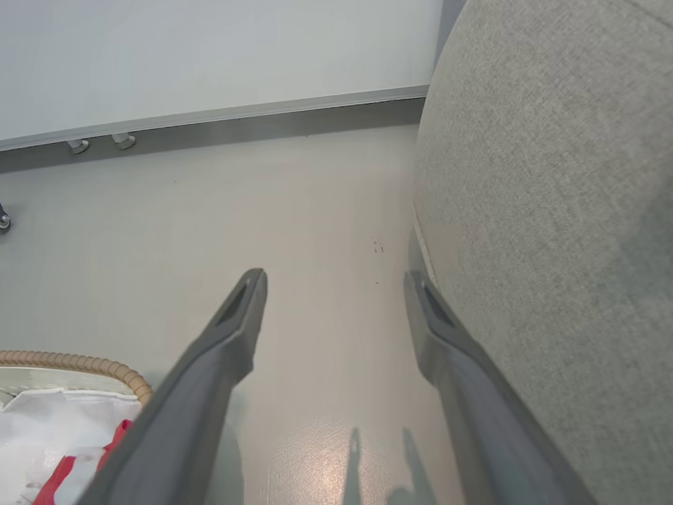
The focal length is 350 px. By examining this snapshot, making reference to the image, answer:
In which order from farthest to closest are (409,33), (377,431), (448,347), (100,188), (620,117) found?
(100,188) → (409,33) → (377,431) → (620,117) → (448,347)

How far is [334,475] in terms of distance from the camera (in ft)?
1.053

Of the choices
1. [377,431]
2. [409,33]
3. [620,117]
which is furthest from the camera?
[409,33]

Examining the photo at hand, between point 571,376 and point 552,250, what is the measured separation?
1.89 inches

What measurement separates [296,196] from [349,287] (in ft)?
0.582

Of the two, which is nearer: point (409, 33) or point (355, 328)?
point (355, 328)

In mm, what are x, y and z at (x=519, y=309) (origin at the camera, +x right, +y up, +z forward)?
(83, -26, 160)

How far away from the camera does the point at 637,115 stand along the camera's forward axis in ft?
0.379

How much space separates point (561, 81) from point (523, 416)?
0.142 m

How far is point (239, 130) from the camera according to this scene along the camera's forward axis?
635 mm

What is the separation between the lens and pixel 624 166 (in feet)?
0.381

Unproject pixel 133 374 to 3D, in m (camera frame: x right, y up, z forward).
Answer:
(-0.141, -0.085, 0.232)

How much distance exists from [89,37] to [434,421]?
632 millimetres

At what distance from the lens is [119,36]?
1.443ft

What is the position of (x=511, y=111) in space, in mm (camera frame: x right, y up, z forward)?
(84, 68, 168)

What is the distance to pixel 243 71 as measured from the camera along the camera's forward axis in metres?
0.498

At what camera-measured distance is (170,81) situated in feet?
1.626

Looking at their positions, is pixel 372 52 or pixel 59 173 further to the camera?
pixel 59 173

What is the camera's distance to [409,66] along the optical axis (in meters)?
0.515

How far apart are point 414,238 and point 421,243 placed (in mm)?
150

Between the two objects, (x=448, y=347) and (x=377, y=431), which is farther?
(x=377, y=431)

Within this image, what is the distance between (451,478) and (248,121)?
0.626 metres

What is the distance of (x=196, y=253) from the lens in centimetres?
47.9
